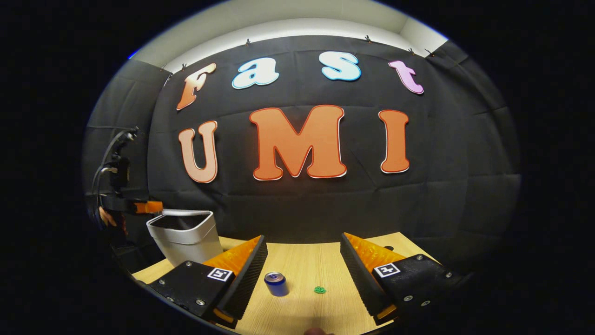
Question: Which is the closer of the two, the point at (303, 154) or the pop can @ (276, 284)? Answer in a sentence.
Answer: Comparing how far the point at (303, 154) and the pop can @ (276, 284) are from the camera, the nearer is the pop can @ (276, 284).

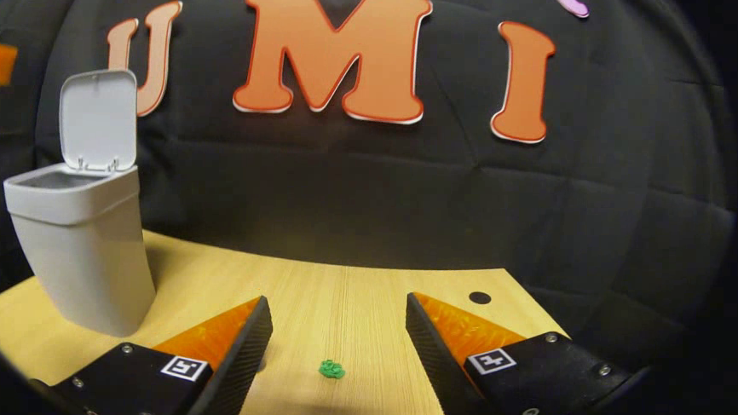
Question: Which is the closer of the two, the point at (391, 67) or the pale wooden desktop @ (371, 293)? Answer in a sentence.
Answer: Comparing how far the point at (391, 67) and the pale wooden desktop @ (371, 293) are from the camera, the nearer is the point at (391, 67).

